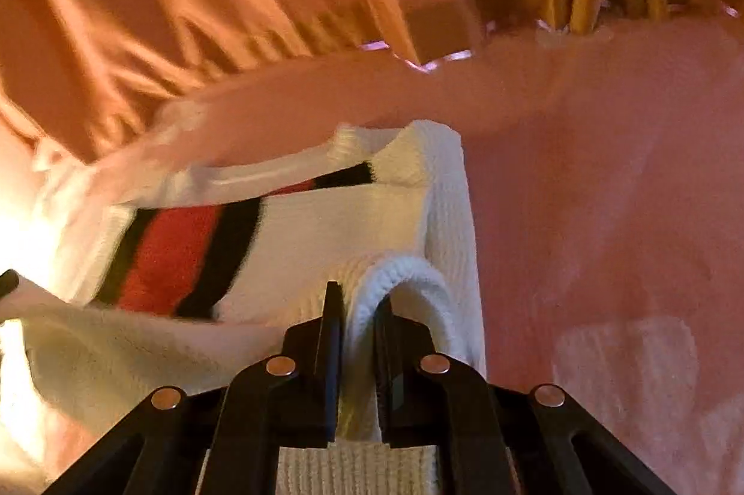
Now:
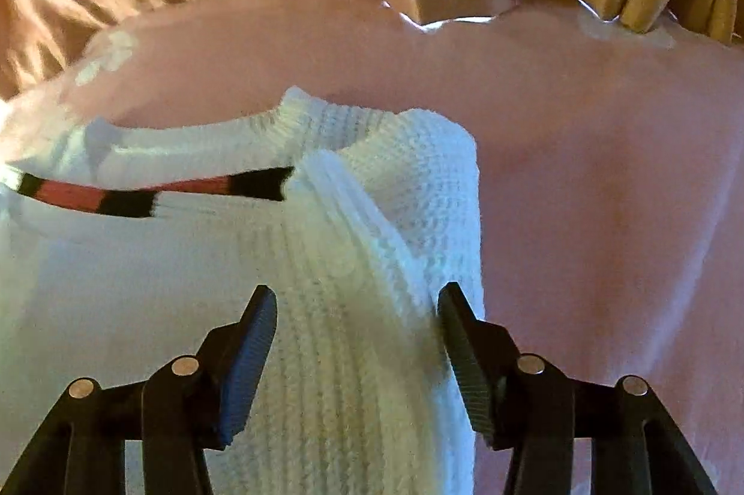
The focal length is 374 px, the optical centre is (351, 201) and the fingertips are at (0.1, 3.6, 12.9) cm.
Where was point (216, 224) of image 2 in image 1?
[310, 210]
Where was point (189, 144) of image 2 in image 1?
[275, 170]
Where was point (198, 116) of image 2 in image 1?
[275, 151]
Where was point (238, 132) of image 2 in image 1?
[309, 157]
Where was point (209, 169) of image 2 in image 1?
[296, 180]
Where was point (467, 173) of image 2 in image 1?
[456, 158]
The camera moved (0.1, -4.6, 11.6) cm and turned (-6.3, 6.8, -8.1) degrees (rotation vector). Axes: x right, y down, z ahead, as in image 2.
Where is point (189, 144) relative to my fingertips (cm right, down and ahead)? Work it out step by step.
Same point in image 1: (275, 170)
Lens distortion: too large to triangulate
Depth by eye ≈ 25.2 cm
Right of the camera ≈ -11.7 cm
Down from the camera ≈ -4.2 cm
Offset = (right, down, depth) - fingertips = (-11.7, -4.2, 25.2) - (0.1, 3.6, 12.9) = (-11.8, -7.8, 12.3) cm
Would closing now pinch that exact spot? no
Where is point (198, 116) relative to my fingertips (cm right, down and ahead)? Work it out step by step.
Same point in image 1: (275, 151)
Lens distortion: too large to triangulate
Depth by eye ≈ 29.3 cm
Right of the camera ≈ -13.0 cm
Down from the camera ≈ -7.3 cm
Offset = (right, down, depth) - fingertips = (-13.0, -7.3, 29.3) - (0.1, 3.6, 12.9) = (-13.1, -10.9, 16.4) cm
Would closing now pinch that exact spot? no
